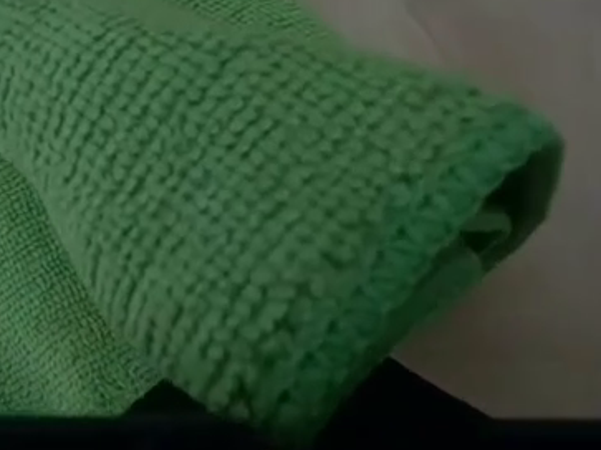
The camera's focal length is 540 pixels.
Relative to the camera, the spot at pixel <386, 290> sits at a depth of 71 mm.
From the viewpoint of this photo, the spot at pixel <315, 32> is 127 mm away.
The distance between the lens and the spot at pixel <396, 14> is 126 mm.
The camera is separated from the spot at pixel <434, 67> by 122 mm.
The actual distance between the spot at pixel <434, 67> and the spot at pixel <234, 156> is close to 64 mm.
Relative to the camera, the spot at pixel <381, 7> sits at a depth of 127 mm.
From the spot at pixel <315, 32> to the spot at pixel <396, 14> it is 19 mm.
